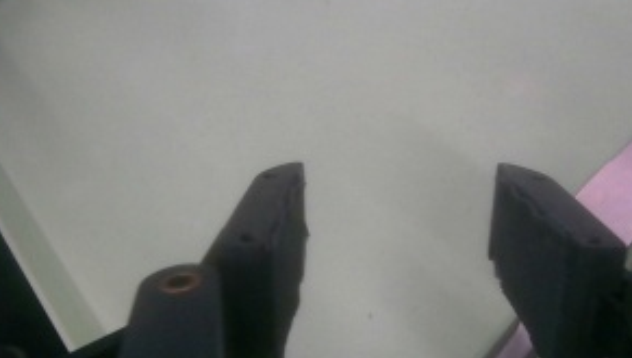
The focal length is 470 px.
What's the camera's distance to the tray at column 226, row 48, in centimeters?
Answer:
22.8 centimeters
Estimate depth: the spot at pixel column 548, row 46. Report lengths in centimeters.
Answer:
16.8 centimeters
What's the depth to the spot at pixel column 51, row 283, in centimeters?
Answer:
20.9 centimeters
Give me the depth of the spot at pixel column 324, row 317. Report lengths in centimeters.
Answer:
16.7 centimeters
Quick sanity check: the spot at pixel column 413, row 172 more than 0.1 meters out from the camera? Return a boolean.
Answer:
true
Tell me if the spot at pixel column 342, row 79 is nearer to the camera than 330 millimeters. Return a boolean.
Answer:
true
